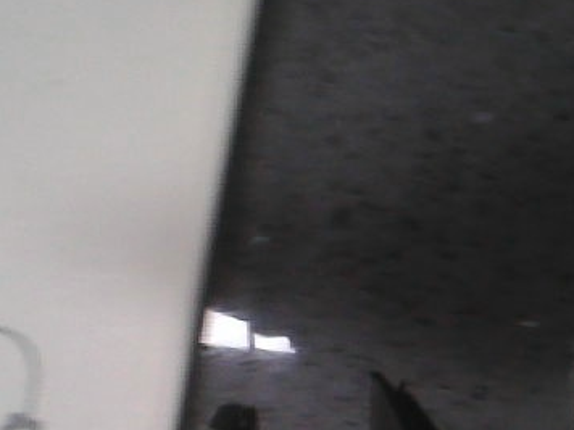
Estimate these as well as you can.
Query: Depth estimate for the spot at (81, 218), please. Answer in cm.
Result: Approximately 20.3 cm.
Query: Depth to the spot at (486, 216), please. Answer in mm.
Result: 201 mm, roughly.
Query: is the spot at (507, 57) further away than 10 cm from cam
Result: Yes.
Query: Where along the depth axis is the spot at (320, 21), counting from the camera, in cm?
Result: 19.9 cm or so.
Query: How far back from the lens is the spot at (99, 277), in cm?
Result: The camera is 20.4 cm from the spot at (99, 277).
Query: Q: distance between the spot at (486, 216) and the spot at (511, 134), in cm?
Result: Somewhere around 2.1 cm.
